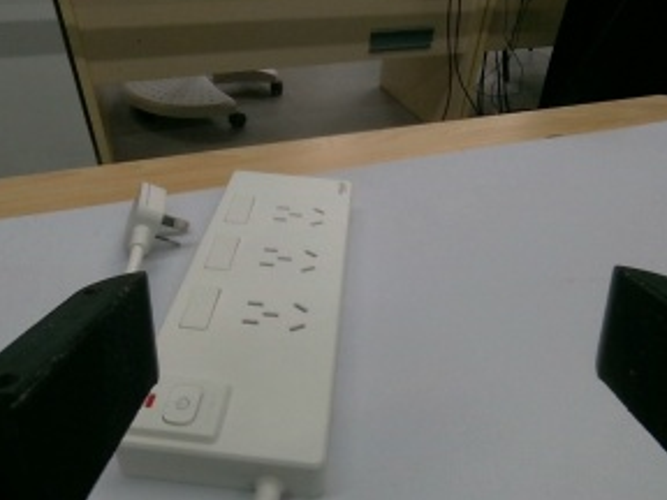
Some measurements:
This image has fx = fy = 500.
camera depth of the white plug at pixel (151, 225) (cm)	30.8
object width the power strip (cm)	8.4
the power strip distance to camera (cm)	20.6
